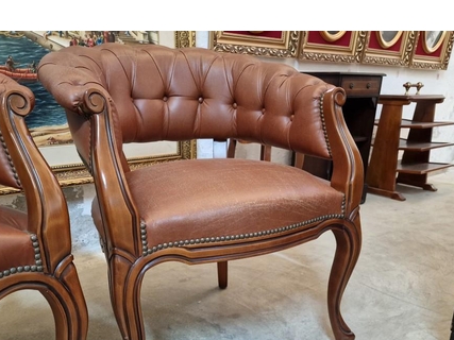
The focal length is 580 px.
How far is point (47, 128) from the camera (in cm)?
179.1
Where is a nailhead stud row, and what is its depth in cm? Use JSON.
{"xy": [228, 237], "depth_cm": 113.7}
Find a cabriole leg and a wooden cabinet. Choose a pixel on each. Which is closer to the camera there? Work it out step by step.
Cabriole leg: at (342, 278), depth ≈ 135.5 cm
Wooden cabinet: at (352, 115), depth ≈ 269.2 cm
Compare the depths: 135.5 < 269.2
Closer to the camera: cabriole leg
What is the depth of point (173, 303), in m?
1.649
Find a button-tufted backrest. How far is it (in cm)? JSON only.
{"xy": [191, 95], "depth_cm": 148.2}
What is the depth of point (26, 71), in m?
1.717
